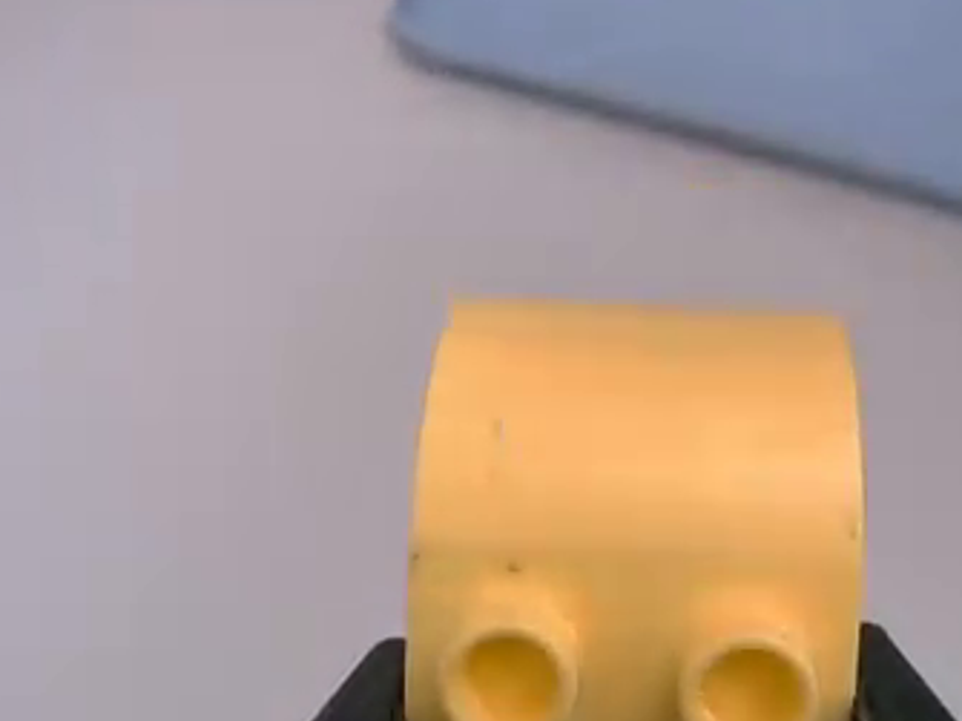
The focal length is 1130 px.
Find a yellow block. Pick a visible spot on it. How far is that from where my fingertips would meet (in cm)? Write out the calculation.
Where the fingertips would meet: pixel (621, 699), depth ≈ 9.5 cm
Yellow block: pixel (638, 498), depth ≈ 7.8 cm
Ahead = object depth − fingertip depth = 7.8 − 9.5 = -1.7 cm
Right of the fingertips ≈ 0.1 cm
Down from the fingertips ≈ -2.0 cm
Straight-line distance = √(ahead² + right² + down²) = √((-1.7)² + 0.1² + (-2.0)²) = 2.6 cm
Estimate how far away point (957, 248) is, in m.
0.481
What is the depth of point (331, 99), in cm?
48.2
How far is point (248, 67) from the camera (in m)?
0.489
